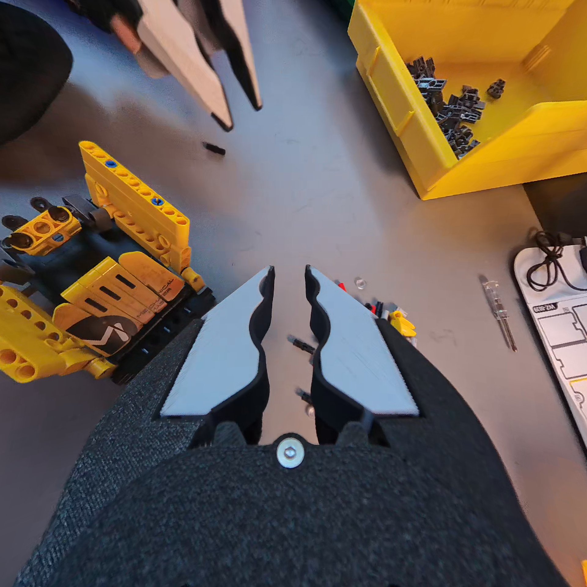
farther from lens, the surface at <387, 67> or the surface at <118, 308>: The surface at <387, 67>
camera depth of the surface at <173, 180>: 203 millimeters
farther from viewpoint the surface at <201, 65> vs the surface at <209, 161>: The surface at <209, 161>
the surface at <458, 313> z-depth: 210 millimeters
